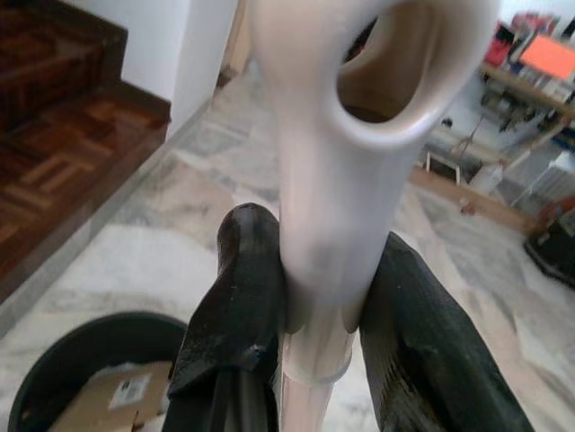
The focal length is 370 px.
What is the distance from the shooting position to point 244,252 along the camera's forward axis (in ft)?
0.24

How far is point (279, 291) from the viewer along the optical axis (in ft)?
0.22

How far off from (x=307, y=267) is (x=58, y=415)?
666 millimetres

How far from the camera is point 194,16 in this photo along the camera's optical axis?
1.12m

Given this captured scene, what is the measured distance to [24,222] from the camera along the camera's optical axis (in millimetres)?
781

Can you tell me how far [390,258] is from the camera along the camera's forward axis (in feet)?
0.26

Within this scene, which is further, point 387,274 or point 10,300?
point 10,300

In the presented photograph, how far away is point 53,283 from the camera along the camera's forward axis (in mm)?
863

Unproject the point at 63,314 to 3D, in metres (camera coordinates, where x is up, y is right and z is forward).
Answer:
(-0.225, -0.520, 0.831)

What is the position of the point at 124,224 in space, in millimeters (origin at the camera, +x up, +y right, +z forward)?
(-24, -486, 1066)

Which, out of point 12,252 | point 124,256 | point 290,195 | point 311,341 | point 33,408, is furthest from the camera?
point 124,256

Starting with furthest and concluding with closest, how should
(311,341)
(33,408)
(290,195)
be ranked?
(33,408) → (311,341) → (290,195)

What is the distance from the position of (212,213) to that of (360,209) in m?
1.23

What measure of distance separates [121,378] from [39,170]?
1.824 ft

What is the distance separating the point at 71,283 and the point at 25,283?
4.52 inches

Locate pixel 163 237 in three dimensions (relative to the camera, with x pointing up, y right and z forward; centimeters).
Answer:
(-6.3, -37.9, 109.3)

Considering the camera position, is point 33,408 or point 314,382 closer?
point 314,382

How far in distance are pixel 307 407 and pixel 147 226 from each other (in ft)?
3.52

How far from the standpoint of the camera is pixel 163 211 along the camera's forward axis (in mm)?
1169

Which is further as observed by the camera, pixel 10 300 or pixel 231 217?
pixel 10 300

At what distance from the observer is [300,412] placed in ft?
0.40

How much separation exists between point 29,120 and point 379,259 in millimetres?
1137

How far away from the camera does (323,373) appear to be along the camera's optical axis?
103 mm
